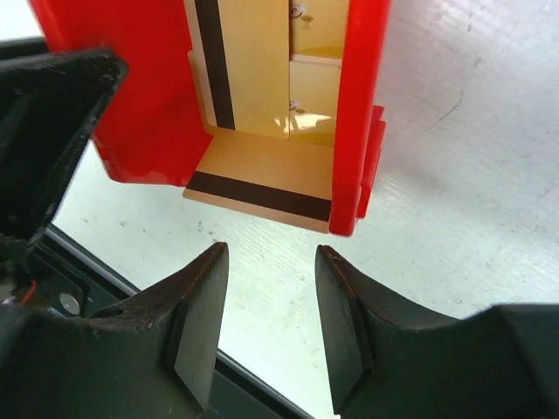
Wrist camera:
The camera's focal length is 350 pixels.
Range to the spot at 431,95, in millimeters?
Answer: Around 187 millimeters
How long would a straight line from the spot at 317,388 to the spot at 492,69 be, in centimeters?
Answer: Around 28.4 centimeters
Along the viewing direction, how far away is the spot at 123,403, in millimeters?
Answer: Around 55 millimeters
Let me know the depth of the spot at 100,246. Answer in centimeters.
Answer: Around 35.0 centimeters
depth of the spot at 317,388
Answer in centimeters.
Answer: Around 31.2 centimeters
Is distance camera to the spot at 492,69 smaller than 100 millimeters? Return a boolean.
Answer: False
